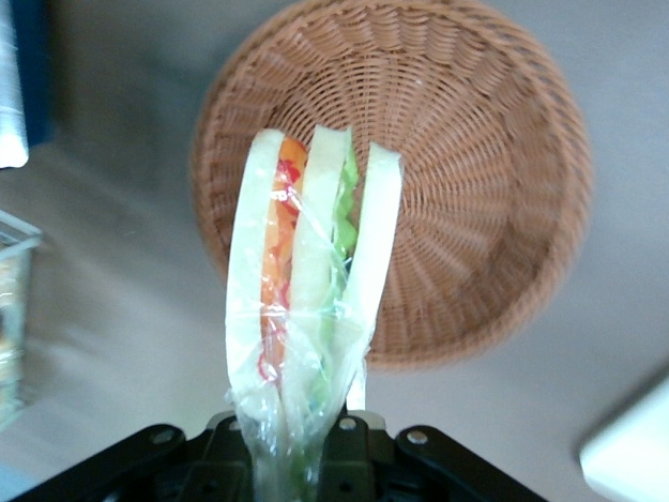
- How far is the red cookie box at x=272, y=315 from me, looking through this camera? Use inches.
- Not found.
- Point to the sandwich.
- x=314, y=273
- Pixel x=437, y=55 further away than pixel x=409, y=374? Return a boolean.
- False
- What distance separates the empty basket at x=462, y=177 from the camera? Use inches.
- 12.8 in.
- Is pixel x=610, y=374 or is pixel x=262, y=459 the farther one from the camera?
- Pixel x=610, y=374.
